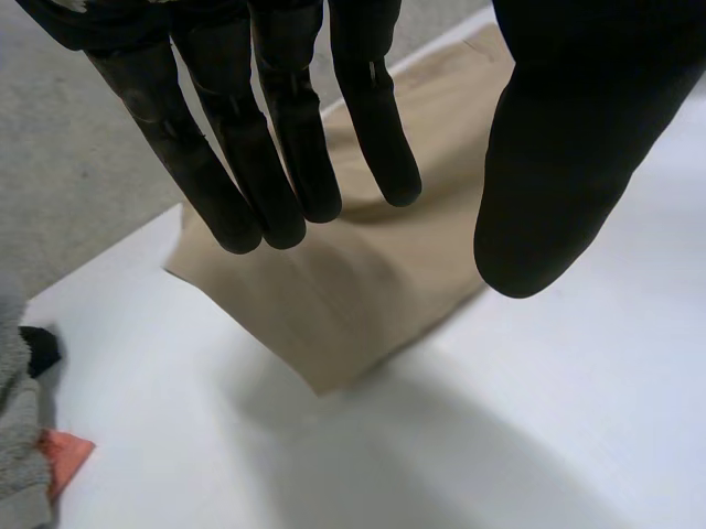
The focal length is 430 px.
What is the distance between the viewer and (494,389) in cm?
18.3

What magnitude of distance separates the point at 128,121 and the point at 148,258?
0.767 ft

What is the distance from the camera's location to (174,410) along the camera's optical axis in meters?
0.26

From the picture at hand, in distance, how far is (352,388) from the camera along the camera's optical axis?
0.21 metres

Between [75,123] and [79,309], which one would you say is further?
[75,123]

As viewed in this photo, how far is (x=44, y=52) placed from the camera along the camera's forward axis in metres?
0.54

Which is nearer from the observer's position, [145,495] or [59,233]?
[145,495]

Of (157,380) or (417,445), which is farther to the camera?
(157,380)

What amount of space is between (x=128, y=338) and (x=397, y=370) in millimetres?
259

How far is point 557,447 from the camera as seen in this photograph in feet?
0.51

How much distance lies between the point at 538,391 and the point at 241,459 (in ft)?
0.46

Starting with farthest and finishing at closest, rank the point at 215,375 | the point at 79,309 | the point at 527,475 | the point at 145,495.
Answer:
the point at 79,309 → the point at 215,375 → the point at 145,495 → the point at 527,475

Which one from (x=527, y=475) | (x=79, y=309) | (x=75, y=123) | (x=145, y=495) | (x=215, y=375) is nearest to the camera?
(x=527, y=475)

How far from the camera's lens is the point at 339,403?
0.21 metres

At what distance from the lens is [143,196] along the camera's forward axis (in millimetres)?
645

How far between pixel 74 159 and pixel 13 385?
0.41 meters

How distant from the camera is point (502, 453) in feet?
0.53

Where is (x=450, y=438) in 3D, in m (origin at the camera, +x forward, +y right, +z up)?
(0.173, 0.039, -0.068)

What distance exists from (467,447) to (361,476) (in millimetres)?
44

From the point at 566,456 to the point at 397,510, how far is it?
0.208 ft

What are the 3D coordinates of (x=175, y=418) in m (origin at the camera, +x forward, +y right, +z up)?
(0.254, -0.105, -0.089)

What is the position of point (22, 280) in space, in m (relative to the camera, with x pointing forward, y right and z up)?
(0.588, -0.454, -0.017)

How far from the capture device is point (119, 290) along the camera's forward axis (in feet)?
1.49
